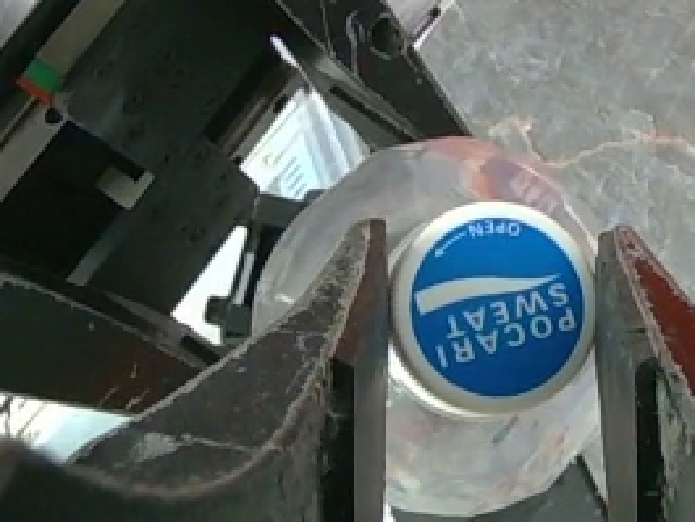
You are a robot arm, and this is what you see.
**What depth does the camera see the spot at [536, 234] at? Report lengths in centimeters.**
around 14.1 centimeters

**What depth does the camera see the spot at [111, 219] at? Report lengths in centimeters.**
around 23.7 centimeters

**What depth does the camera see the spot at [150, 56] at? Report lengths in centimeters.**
around 19.8 centimeters

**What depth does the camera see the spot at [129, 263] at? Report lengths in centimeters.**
around 23.9 centimeters

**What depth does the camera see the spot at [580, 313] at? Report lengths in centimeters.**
around 14.2 centimeters

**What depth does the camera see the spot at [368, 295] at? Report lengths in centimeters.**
around 12.2 centimeters

